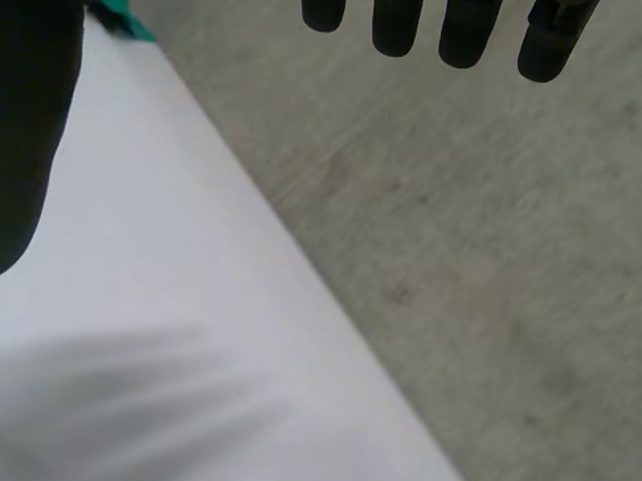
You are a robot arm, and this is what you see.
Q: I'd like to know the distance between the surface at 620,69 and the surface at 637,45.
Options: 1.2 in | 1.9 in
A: 1.2 in
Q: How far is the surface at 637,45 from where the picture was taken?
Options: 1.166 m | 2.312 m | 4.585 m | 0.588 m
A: 0.588 m
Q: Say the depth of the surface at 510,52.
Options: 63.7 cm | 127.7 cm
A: 63.7 cm
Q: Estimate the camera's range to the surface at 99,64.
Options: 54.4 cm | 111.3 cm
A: 54.4 cm
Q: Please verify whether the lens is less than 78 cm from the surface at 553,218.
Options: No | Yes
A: Yes
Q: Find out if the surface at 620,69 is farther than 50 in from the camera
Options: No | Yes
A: No
